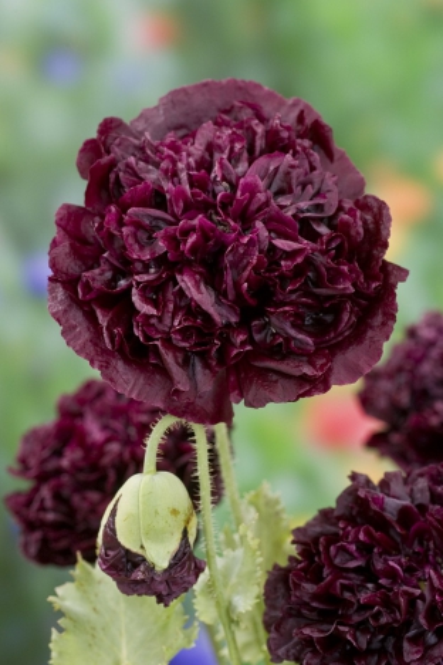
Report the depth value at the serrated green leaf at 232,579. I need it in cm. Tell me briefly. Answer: Approximately 43.4 cm.
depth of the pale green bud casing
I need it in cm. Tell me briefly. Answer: Approximately 39.0 cm.
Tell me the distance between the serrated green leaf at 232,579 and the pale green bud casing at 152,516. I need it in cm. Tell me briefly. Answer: They're about 5.5 cm apart.
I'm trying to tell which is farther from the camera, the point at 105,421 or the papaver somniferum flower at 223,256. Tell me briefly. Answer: The point at 105,421 is further away.
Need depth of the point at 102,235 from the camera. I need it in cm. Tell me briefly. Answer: Somewhere near 39.2 cm.
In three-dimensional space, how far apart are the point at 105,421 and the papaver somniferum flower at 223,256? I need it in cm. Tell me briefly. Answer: About 13.3 cm.
